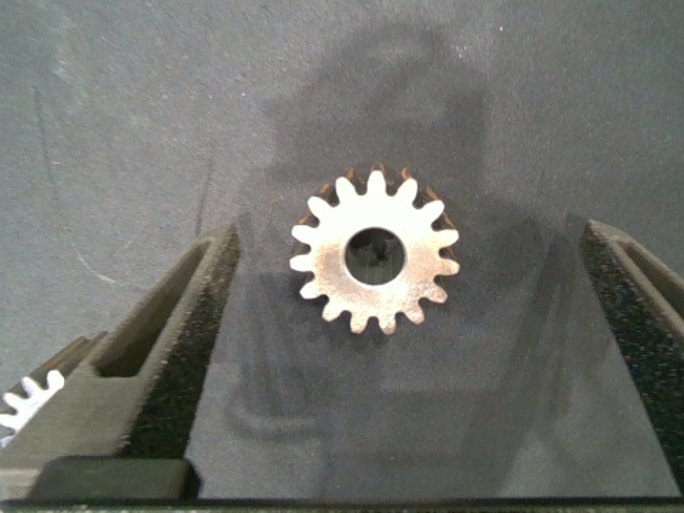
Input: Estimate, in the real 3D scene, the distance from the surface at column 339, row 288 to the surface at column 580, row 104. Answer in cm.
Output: 8.3 cm
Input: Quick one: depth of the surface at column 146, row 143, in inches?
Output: 5.4 in
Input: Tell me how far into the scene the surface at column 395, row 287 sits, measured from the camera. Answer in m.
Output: 0.115 m
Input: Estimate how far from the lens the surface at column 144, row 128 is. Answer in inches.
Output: 5.3 in
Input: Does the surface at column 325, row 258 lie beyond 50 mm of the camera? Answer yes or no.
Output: yes
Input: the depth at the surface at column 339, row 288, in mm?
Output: 115 mm
